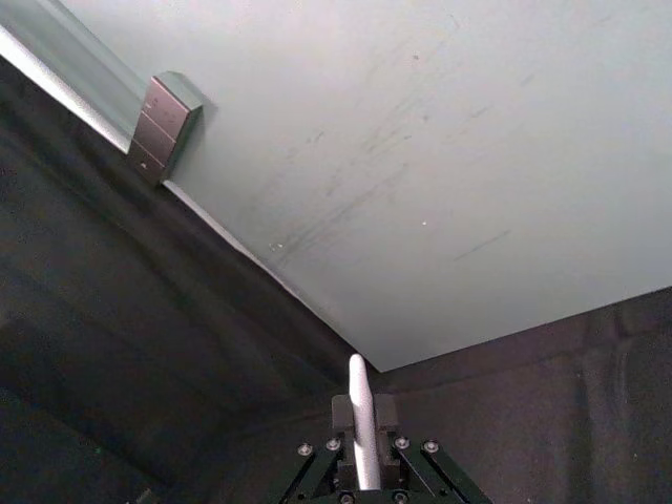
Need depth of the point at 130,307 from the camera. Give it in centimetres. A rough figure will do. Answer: 90cm
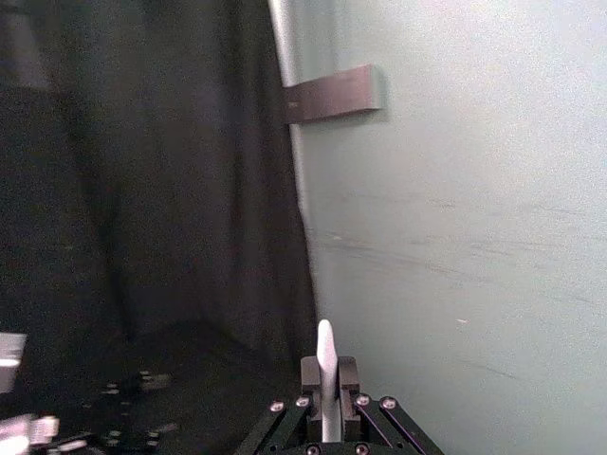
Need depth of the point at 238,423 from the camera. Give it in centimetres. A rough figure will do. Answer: 58cm
